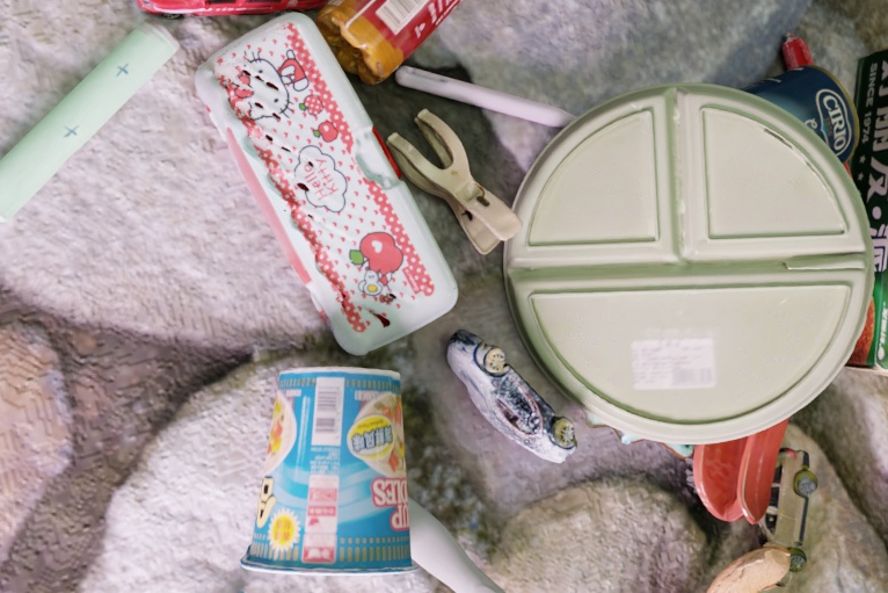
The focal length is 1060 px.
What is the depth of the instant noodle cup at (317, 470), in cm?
60.5
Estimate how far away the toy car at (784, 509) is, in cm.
72.0
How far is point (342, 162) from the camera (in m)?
0.596
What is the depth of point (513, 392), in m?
0.647
